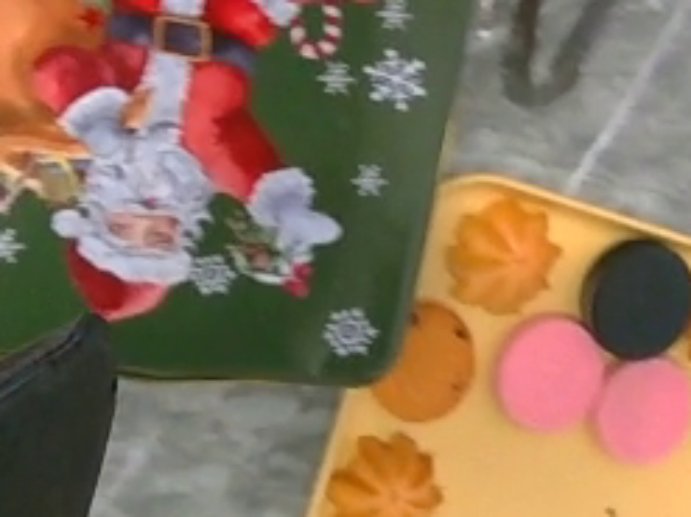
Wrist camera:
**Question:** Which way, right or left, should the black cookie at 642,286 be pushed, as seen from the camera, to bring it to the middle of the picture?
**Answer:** Left.

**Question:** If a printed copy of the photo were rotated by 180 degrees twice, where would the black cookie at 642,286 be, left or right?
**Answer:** Right.

